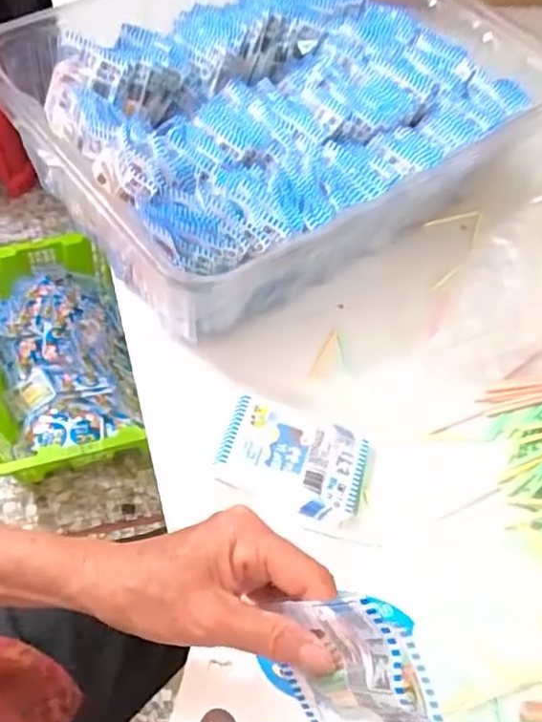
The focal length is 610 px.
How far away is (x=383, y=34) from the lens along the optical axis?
652mm

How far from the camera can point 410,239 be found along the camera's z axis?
627mm

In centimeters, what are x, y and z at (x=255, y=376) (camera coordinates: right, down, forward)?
(-1.7, 1.5, 52.7)

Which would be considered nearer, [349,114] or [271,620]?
[271,620]

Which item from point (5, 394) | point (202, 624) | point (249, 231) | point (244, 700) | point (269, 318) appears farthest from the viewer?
point (5, 394)

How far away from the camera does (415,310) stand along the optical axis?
588 mm

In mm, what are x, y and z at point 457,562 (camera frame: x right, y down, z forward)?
(131, 148, 467)

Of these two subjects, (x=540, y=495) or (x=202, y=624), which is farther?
(x=540, y=495)

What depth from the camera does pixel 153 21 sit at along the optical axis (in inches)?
24.95

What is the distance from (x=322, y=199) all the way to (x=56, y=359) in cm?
75.4

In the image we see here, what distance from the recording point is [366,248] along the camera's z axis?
0.599m

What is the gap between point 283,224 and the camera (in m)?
0.477

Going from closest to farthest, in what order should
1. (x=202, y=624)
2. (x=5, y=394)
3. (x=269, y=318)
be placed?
(x=202, y=624) < (x=269, y=318) < (x=5, y=394)

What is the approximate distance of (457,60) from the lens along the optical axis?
0.637 meters

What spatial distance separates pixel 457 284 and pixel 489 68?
0.206 m

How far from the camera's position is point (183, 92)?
1.931 feet

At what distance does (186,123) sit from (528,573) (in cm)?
45.1

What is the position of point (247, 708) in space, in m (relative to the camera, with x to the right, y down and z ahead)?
(-0.017, 0.221, 0.382)

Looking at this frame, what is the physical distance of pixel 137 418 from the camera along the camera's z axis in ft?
3.586

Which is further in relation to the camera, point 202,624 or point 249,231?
point 249,231

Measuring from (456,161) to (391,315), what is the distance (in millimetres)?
136

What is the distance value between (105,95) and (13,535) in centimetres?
41.4

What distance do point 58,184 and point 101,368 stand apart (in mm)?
583
